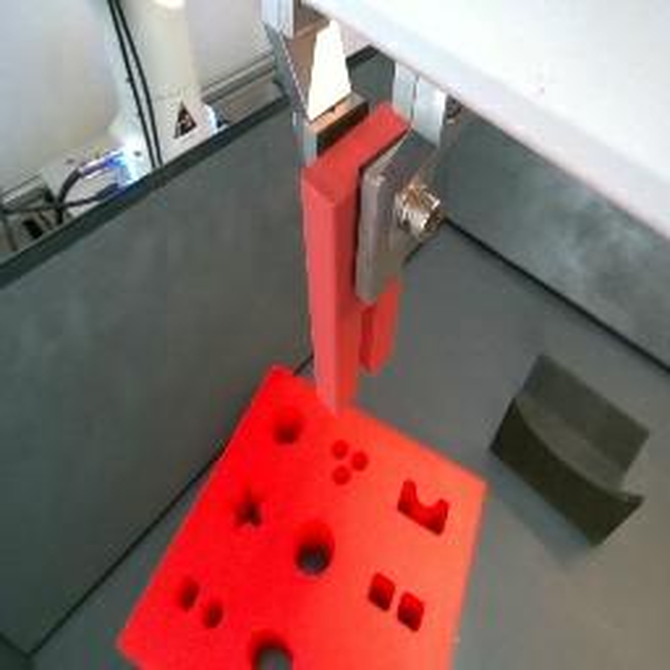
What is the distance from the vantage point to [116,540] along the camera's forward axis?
384 millimetres

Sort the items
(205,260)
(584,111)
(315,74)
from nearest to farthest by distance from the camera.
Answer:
(584,111), (315,74), (205,260)

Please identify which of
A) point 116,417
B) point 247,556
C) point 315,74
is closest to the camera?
point 315,74

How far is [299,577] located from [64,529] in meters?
0.214

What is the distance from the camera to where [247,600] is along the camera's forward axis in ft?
1.072

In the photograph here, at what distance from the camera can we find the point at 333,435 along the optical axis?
0.402 m

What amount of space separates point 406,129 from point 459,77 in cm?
5.6

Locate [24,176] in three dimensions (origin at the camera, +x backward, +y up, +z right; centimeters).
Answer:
(-85.6, 25.5, -63.8)

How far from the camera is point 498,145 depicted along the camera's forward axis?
608mm

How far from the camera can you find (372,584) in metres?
0.343

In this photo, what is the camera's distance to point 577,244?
55.4 cm

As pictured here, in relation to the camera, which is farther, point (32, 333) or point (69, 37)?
point (69, 37)

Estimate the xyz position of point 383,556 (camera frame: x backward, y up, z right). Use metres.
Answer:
(-0.345, -0.138, 0.047)

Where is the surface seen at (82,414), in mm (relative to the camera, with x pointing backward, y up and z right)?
(-371, -53, -223)

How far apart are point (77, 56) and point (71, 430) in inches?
30.31

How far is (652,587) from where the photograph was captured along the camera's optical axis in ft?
1.252

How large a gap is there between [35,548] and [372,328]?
0.350m

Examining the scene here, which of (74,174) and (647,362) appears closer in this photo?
(647,362)

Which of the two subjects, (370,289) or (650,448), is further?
(650,448)

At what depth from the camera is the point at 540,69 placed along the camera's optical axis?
2.66 inches

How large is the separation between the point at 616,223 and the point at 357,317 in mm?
537

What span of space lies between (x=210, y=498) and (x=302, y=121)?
30.3cm

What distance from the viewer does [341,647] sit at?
0.311 meters
